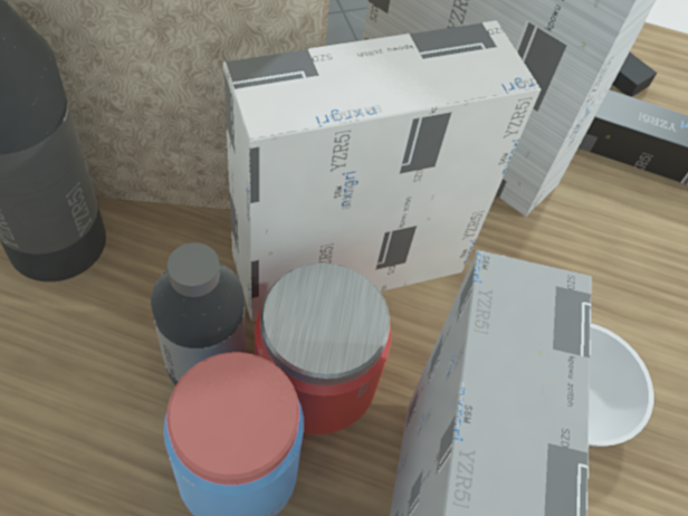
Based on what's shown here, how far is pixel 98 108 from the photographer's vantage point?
1.724ft

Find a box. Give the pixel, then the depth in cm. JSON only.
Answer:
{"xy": [371, 153], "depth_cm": 43.7}

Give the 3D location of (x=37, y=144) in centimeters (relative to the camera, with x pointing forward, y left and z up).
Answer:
(45.1, 18.8, 7.0)

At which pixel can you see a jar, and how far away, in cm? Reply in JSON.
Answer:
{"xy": [235, 440], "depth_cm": 40.5}

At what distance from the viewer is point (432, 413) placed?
0.398 meters

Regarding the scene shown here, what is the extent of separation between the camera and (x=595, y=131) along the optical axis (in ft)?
2.205

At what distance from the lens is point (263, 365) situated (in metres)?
0.430

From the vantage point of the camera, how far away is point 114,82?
503 millimetres

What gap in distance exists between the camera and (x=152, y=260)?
23.14 inches

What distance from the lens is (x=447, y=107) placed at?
1.389ft

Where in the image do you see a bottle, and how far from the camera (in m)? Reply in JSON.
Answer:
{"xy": [0, 101], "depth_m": 0.413}

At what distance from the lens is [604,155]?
0.691 metres

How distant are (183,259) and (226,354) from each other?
0.061 m

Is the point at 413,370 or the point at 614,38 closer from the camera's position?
the point at 614,38

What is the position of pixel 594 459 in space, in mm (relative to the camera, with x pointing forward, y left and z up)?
(535, -178, -143)

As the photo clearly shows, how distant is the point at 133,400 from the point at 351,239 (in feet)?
0.627

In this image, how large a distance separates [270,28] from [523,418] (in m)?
0.279

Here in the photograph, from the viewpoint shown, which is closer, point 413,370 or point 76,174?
point 76,174

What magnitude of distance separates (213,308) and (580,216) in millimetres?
357
